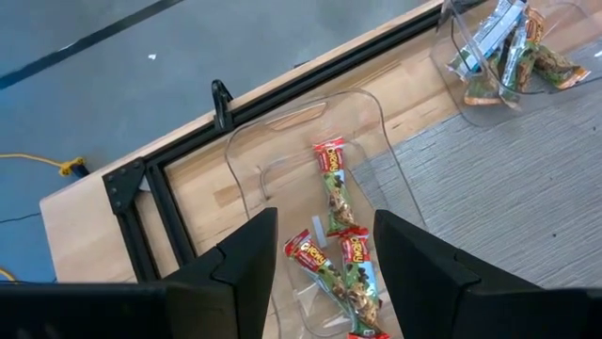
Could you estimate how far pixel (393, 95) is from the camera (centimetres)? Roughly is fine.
About 43cm.

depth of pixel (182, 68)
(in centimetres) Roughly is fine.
It's 147cm away.

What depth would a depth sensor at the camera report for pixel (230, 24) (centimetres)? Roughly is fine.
Pixel (230, 24) sits about 152cm away.

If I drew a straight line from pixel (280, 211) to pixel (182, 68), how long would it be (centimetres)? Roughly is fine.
Just about 133cm.

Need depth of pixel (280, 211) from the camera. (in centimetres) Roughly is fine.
That's 40cm.

